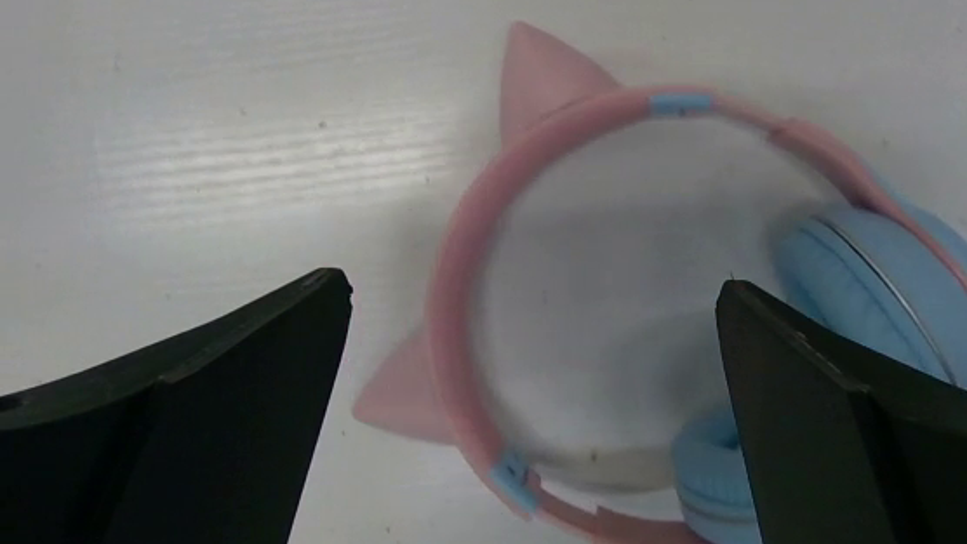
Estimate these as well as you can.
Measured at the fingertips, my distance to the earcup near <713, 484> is 12.8 centimeters.
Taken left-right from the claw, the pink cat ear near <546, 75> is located 0.1 centimeters right.
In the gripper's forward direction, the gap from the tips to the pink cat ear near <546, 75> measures 13.3 centimeters.
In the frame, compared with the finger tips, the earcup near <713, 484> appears lower.
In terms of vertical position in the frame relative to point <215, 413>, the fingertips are further up.
